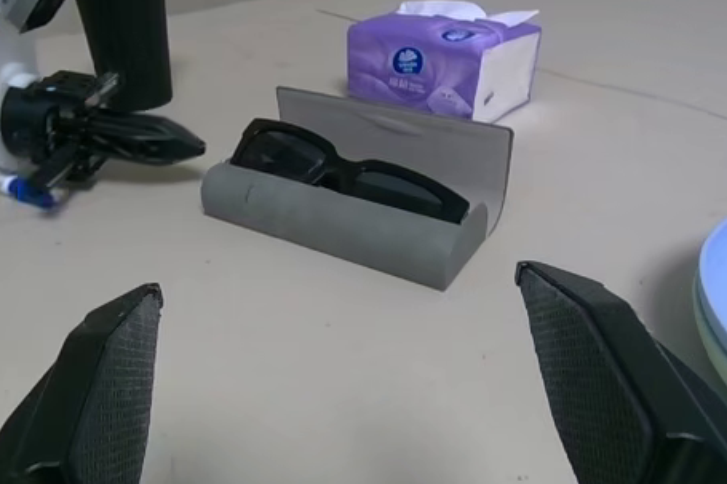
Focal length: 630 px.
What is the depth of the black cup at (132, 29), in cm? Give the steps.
True span: about 6.4 cm
Edge pixels: (85, 32), (165, 28)
Span in the image = sqrt((165 - 85)^2 + (32 - 28)^2) = 80 px
Depth = focal length * true span / span in the image = 630 * 6.4 / 80 = 50.4 cm
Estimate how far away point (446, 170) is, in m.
0.359
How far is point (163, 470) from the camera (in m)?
0.225
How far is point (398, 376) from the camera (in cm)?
26.0
